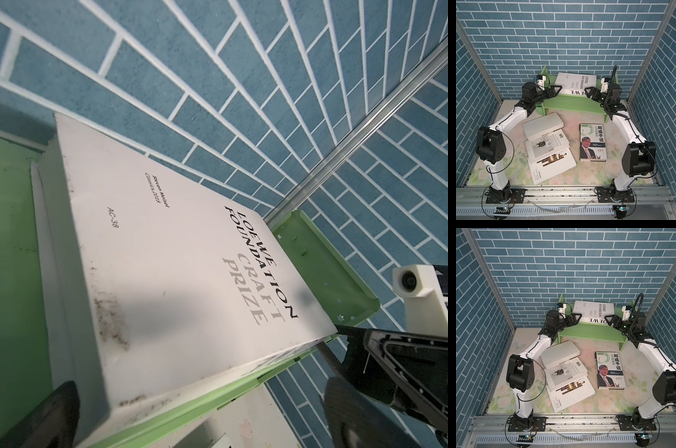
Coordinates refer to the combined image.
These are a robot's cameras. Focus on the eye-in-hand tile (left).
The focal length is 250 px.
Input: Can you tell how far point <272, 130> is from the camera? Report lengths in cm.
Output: 45.7cm
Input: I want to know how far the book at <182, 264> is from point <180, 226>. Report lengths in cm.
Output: 3.7cm
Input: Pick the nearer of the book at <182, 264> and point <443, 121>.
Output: the book at <182, 264>
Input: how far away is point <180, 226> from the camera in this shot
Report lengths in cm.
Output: 18.6cm
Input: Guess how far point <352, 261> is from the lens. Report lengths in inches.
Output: 25.8in
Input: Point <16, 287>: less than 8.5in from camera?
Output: yes
